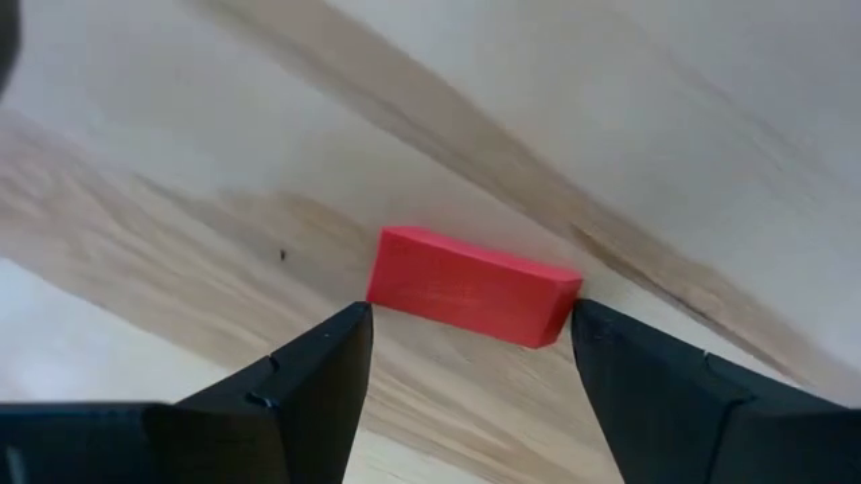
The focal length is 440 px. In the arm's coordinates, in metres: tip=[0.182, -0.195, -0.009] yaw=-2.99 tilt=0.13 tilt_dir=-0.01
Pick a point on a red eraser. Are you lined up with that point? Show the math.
Red eraser: at (471, 289)
Where the gripper would land: (473, 321)
Error right in the image ≈ 0.000 m
Error up in the image ≈ 0.011 m
Image right, in the arm's axes = (cos(yaw), sin(yaw)) = (cos(-2.99), sin(-2.99)) = (-0.989, -0.151)
Image up, in the arm's axes = (-sin(yaw), cos(yaw)) = (0.151, -0.989)
Move = error right × image right + error up × image up = 0.000 × (-0.989, -0.151) + 0.011 × (0.151, -0.989) = (0.002, -0.011) m
Target = tip + move = (0.182, -0.195) + (0.002, -0.011) = (0.184, -0.206) m
Length of the move = √(0.002² + (-0.011)²) = 0.011 m
Lined up (within 0.02 m)? 0.011 < 0.02, so yes
